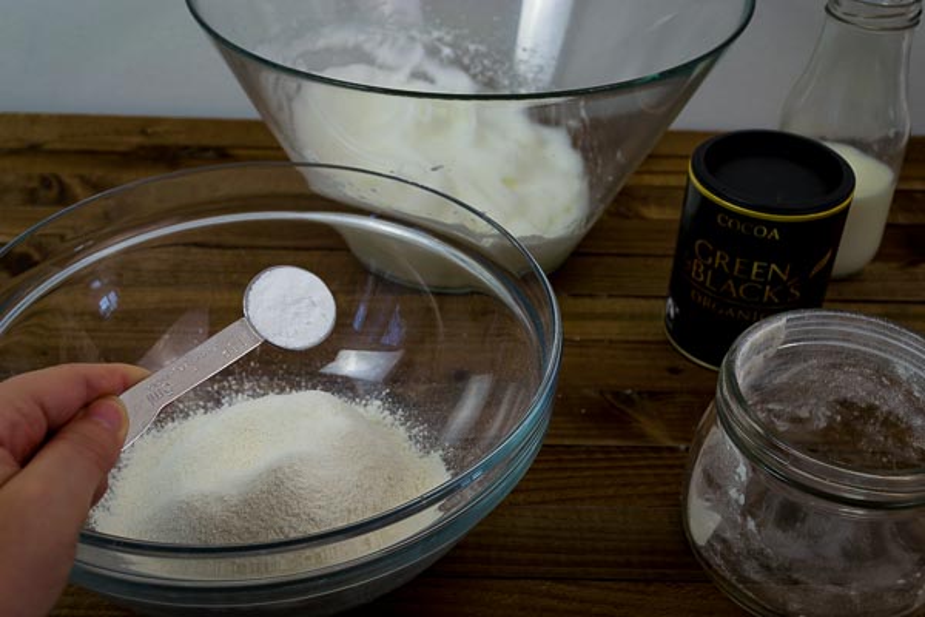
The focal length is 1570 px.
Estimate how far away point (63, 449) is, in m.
0.482
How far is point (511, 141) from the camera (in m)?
0.657
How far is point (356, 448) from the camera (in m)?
0.573
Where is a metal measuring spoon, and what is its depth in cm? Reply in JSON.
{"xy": [262, 320], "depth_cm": 62.1}
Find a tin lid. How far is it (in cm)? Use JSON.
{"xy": [773, 173], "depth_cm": 64.6}
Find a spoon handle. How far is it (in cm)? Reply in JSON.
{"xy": [185, 375], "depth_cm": 57.8}
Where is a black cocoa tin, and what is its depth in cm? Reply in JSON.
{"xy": [754, 236], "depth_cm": 62.4}
